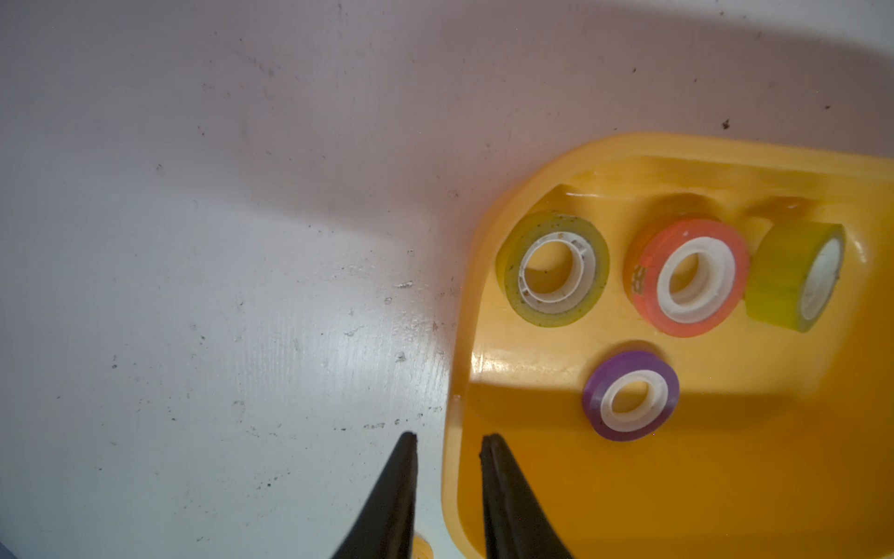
Prompt: With the purple tape roll at pixel (628, 367) as the reference, is the yellow-green roll at pixel (799, 257) down or up on screen?
Response: Up

Prompt: If the robot picked up the purple tape roll at pixel (628, 367), would it need to carry it left or right to reach the yellow-green roll at pixel (799, 257)?
Response: Right

